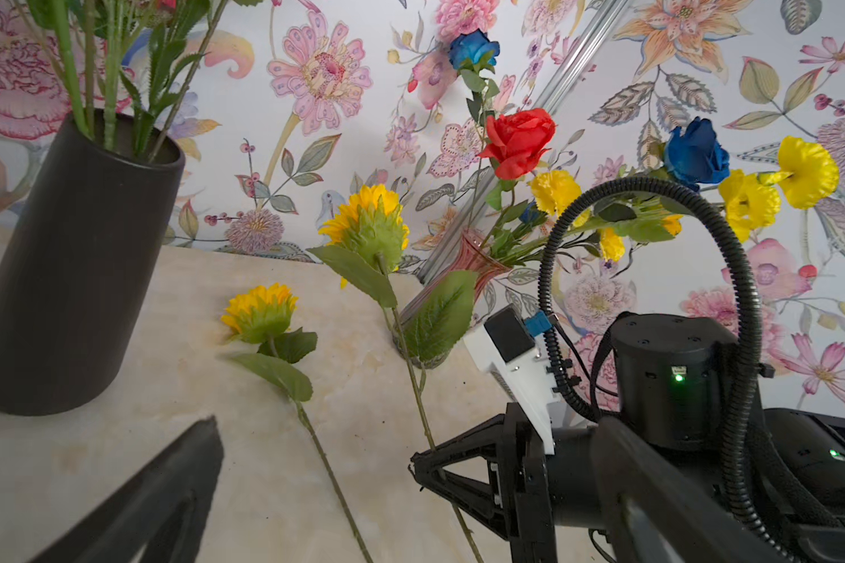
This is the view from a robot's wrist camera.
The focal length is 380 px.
The black vase sits toward which compass direction, east or west, if this photo was taken with the camera level and looking south?
(1) west
(2) east
(2)

Would pulling the yellow pompom flower near (x=256, y=316) toward the black vase mean dragging it to the right in the image?
(1) yes
(2) no
(2)

Which fits the blank to make this true, farther from or closer to: 'the yellow pompom flower near (x=256, y=316) is ___ the camera than the black vase'?
(1) closer to
(2) farther from
(2)

Which of the black vase or the yellow pompom flower near (x=256, y=316) could the wrist camera touch with a shorter straight move?
(1) the yellow pompom flower
(2) the black vase
(2)

